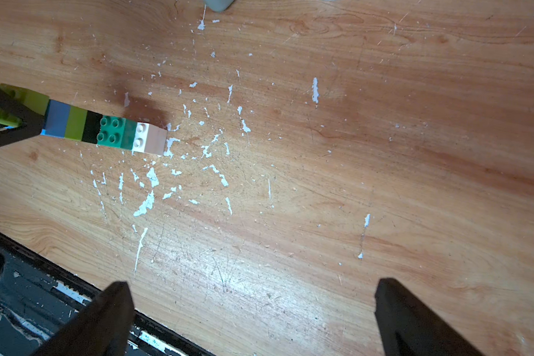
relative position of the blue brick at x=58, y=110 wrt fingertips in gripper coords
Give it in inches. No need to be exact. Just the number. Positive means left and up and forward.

+7, +0, +7

